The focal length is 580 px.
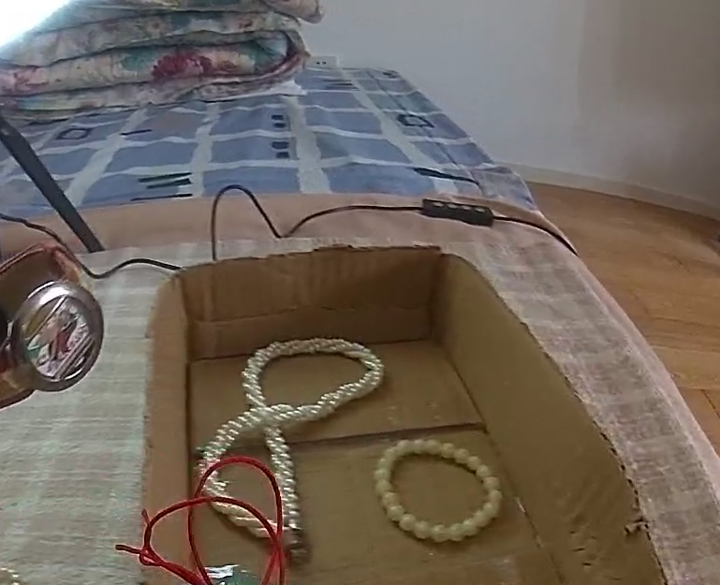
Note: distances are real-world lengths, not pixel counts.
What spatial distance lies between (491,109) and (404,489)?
61.94 inches

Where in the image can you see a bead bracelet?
(436, 491)

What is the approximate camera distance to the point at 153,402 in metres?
0.215

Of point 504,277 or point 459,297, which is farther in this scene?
point 504,277

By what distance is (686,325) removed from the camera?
1.123 meters

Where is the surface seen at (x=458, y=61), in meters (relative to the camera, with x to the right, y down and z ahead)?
(0.303, -0.676, 1.559)

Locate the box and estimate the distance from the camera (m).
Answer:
[531, 428], 0.258 m

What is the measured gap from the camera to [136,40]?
984mm

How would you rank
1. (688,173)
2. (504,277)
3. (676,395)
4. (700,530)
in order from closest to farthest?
(700,530)
(676,395)
(504,277)
(688,173)

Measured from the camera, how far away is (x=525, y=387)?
0.872 ft

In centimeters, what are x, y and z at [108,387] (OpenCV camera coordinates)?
(-14.6, 5.2, 30.9)

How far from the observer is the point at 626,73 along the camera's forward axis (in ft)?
5.179

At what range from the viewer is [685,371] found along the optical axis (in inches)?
38.28

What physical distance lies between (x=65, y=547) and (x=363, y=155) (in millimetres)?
639

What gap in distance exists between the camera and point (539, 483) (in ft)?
0.800

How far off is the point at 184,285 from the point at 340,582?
178mm

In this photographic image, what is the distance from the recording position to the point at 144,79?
1027mm

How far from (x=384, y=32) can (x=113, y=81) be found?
788 millimetres

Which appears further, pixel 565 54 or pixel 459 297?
pixel 565 54
